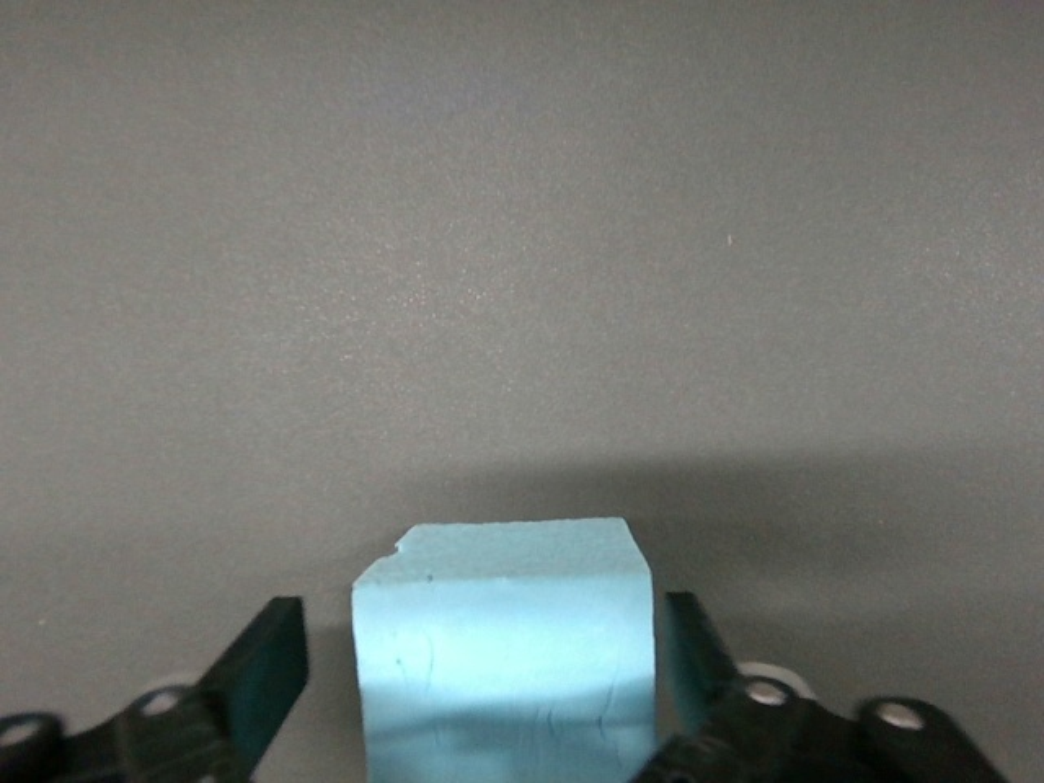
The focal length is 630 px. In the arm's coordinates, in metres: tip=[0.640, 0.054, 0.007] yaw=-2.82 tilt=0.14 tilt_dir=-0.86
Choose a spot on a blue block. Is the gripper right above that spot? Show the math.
Blue block: pixel (503, 645)
Where the gripper would land: (487, 637)
Error right in the image ≈ 0.009 m
Error up in the image ≈ 0.015 m
Image right, in the arm's axes = (cos(yaw), sin(yaw)) = (cos(-2.82), sin(-2.82)) = (-0.949, -0.316)
Image up, in the arm's axes = (-sin(yaw), cos(yaw)) = (0.316, -0.949)
Move = error right · image right + error up · image up = 0.009 · (-0.949, -0.316) + 0.015 · (0.316, -0.949) = (-0.004, -0.017) m
Target = tip + move = (0.640, 0.054) + (-0.004, -0.017) = (0.636, 0.037) m
Distance to move = √((-0.004)² + (-0.017)²) = 0.017 m
Lined up (within 0.02 m)? 0.017 < 0.02, so yes
